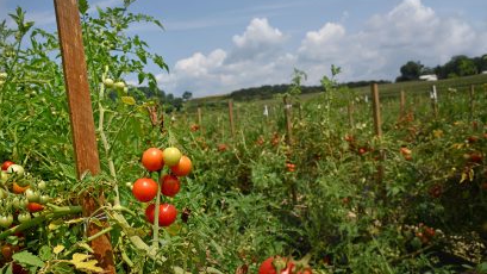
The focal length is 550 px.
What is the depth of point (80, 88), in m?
1.147
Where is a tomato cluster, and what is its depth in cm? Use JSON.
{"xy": [166, 181], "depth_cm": 116.7}
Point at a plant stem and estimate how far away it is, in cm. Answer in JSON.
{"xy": [106, 143], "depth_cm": 126.0}
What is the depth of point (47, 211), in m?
1.133
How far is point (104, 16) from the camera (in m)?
1.555
